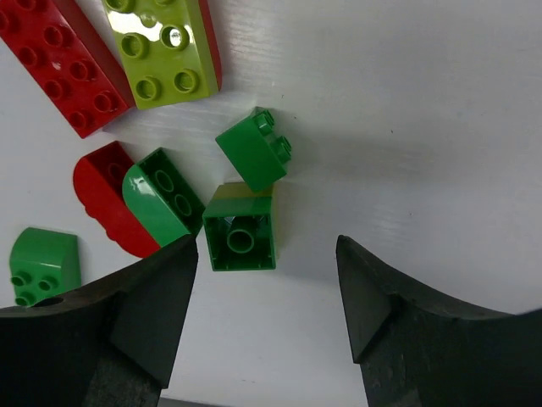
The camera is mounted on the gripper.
> For the bright green lego at <44, 259> to switch to the other side of the gripper, must it move right or left in the camera's view?
right
> To avoid crossing, the arm entering from the image's right edge should take which object, the bright green lego at <44, 259> or the small green lego at <260, 154>?
the small green lego
> Which of the bright green lego at <44, 259> or the small green lego at <260, 154> leaves more empty space between itself and the top of the image?
the bright green lego
